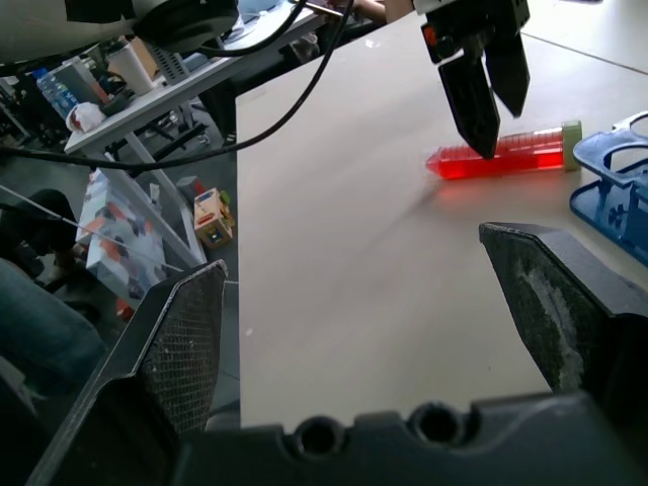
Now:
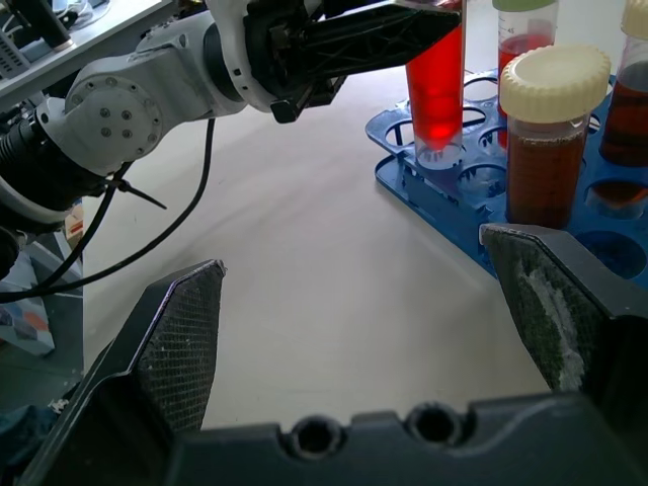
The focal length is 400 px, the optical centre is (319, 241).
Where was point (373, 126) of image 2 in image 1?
[584, 149]
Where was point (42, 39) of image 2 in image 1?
[199, 53]
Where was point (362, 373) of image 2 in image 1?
hidden
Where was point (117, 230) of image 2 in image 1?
[272, 232]
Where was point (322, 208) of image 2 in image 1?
hidden
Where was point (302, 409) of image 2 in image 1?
hidden
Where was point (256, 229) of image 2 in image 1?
[421, 248]
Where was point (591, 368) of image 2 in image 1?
on the gripper
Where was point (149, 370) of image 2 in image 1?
on the gripper
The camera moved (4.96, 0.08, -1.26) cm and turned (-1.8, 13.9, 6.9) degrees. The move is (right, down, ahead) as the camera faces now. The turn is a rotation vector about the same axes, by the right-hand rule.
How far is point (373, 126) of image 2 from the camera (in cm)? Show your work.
Same point in image 1: (584, 149)
Lens distortion: small
Without the rotation = (584, 149) rotated by (1.8, -13.9, -6.9) degrees = (452, 124)
Shift in x = 452 − 373 = 79 px
Pixels from centre = 452 − 319 = 133 px
Depth = (focal length × move right − pixels from centre × move ahead) / shift = (400 × 4.96 − 133 × (-1.26)) / 79 = (1984 − (-167.58)) / 79 = 2151.58 / 79 = 27.2 cm
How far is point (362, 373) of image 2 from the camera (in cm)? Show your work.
Same point in image 1: hidden, so can't triangulate
Estimated depth ≈ 20.8 cm
